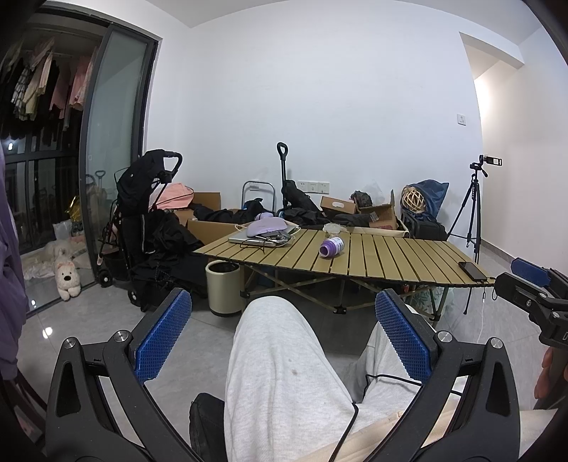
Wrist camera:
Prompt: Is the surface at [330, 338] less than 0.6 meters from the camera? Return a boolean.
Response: false

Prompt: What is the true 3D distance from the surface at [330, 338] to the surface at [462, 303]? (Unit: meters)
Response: 1.026 meters

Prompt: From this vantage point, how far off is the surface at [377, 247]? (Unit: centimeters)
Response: 88.2 centimeters

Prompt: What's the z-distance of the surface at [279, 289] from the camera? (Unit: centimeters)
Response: 79.8 centimeters

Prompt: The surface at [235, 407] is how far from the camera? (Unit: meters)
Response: 0.190 meters

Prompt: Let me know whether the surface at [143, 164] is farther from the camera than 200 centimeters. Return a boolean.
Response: false

